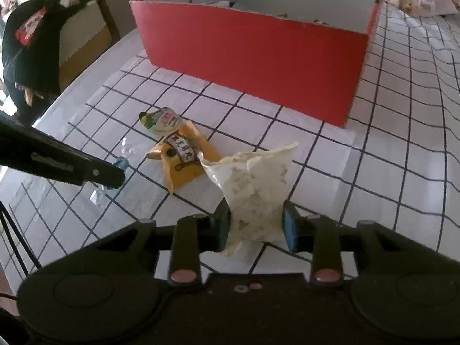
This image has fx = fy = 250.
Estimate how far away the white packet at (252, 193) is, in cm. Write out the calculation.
True span ≈ 5.4 cm
Opposite edges: (248, 152), (258, 241)
Span in pixels = √((258 − 248)² + (241 − 152)²) = 90 px
Distance = focal length × true span / span in pixels = 250 × 5.4 / 90 = 15.0 cm
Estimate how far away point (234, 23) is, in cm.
19.6
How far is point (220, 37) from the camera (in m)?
0.219
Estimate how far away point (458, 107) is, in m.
0.254
